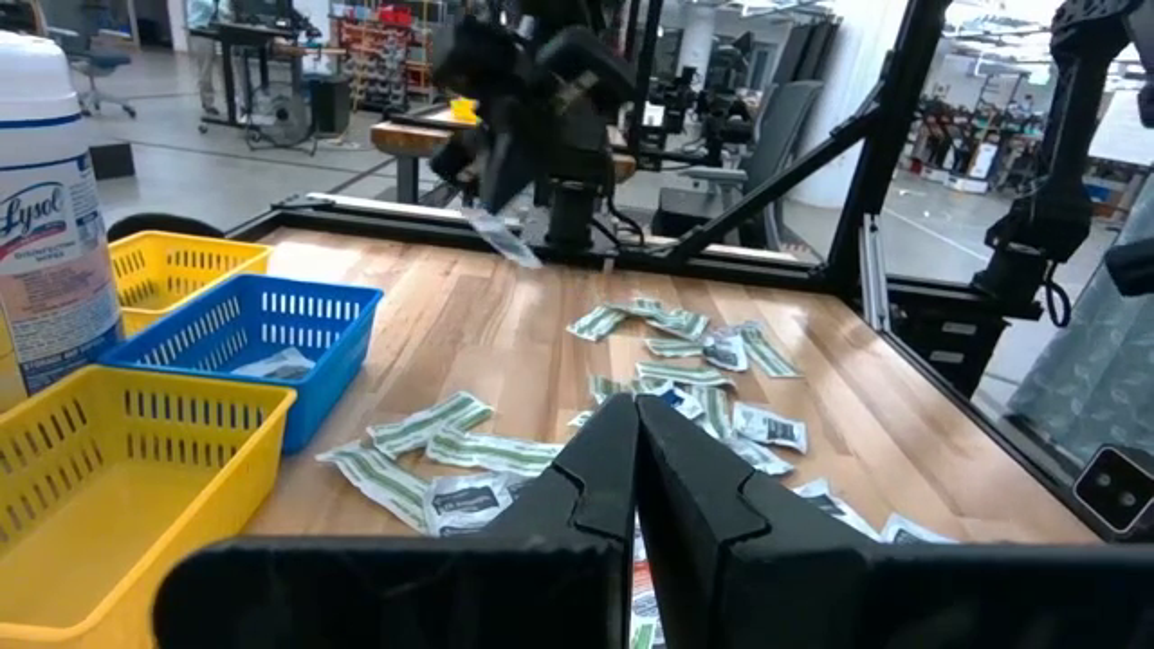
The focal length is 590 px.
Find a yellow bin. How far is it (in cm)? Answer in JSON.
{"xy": [141, 449], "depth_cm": 32.0}
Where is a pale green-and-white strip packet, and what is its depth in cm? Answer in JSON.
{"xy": [462, 411], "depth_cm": 41.6}
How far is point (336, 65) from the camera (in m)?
4.400
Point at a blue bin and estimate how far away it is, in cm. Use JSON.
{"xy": [262, 314], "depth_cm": 45.1}
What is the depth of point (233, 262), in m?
0.504
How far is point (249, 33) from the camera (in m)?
4.253
